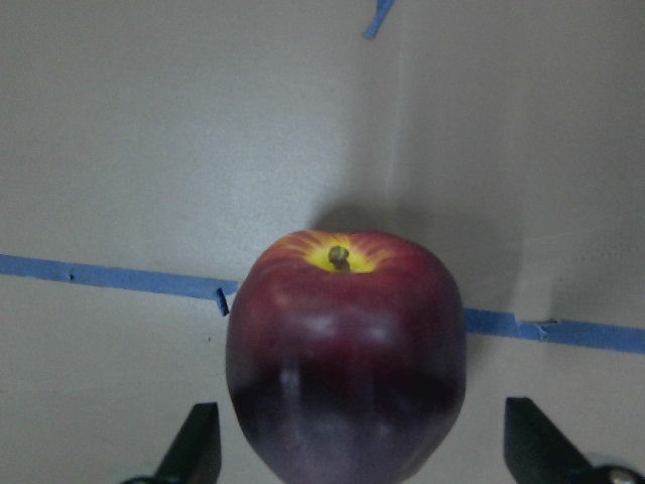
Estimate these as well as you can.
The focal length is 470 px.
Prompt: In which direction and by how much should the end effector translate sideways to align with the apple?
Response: Left by 0.6 cm

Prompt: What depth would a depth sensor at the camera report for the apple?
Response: 12.1 cm

